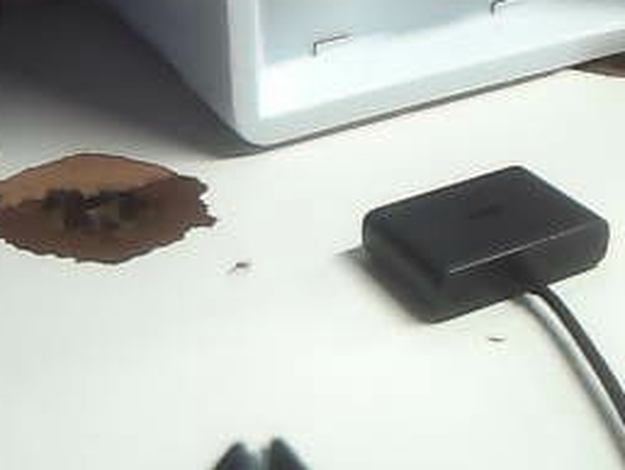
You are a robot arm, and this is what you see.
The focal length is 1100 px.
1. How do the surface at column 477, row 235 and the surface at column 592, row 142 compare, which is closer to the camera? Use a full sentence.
Out of the surface at column 477, row 235 and the surface at column 592, row 142, closest to the camera is the surface at column 477, row 235.
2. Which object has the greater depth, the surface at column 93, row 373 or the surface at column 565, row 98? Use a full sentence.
Of the surface at column 93, row 373 and the surface at column 565, row 98, the more distant from the viewpoint is the surface at column 565, row 98.
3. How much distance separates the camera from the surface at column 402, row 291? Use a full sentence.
Along the camera's viewing axis, the surface at column 402, row 291 is 39.7 centimetres out.
